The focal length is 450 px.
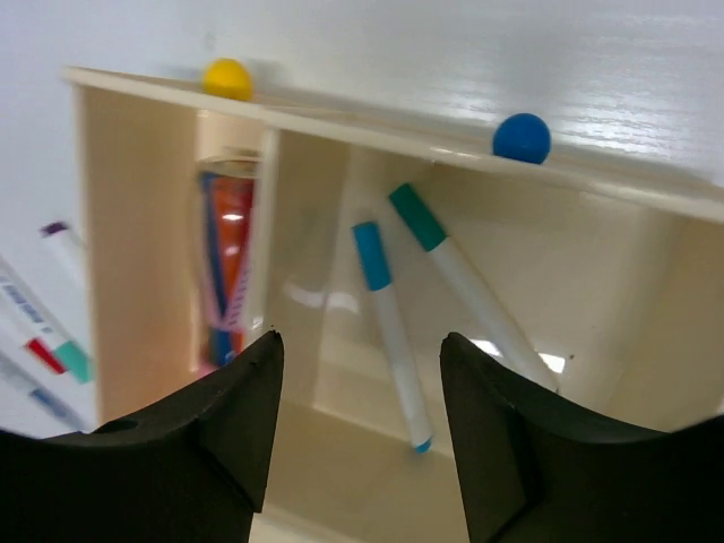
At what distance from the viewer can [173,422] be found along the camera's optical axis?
0.076m

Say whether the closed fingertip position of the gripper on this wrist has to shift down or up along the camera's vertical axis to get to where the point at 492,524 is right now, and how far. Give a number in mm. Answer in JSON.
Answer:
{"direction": "down", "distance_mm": 29}

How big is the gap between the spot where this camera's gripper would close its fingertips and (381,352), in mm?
81

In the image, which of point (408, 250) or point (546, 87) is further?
point (408, 250)

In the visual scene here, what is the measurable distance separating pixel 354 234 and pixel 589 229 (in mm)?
99

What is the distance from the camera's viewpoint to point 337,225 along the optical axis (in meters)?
0.210

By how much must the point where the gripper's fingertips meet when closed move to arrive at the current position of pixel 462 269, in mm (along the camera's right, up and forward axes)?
(43, 25, 47)

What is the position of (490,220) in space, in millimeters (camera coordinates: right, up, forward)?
(51, 24, 190)

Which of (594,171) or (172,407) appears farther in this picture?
(594,171)

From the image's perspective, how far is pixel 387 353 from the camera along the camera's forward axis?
220mm

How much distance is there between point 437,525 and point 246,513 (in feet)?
0.419

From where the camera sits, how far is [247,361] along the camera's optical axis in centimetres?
11.4

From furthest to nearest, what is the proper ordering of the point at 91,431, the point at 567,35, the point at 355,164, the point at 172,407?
the point at 91,431 → the point at 355,164 → the point at 567,35 → the point at 172,407

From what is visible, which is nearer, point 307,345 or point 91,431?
point 307,345

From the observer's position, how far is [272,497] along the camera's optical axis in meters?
0.199

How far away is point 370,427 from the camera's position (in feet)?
0.808

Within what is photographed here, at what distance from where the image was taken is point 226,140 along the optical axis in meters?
0.213

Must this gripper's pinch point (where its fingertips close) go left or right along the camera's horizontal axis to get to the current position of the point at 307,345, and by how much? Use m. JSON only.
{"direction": "left", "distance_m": 0.028}

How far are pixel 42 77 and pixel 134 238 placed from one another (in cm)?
12.6

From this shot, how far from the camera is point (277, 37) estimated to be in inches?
7.60

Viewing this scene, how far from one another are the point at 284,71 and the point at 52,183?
0.543 ft

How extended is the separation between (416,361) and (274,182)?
122 mm

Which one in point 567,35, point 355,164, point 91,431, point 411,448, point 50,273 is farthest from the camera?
point 91,431

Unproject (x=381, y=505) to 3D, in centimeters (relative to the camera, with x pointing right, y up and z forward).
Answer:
(0.5, -10.5, 20.4)

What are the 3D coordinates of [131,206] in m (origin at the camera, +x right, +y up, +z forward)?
(-0.099, 0.029, 0.184)

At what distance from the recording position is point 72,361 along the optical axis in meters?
0.303

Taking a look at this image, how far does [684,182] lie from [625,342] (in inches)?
2.69
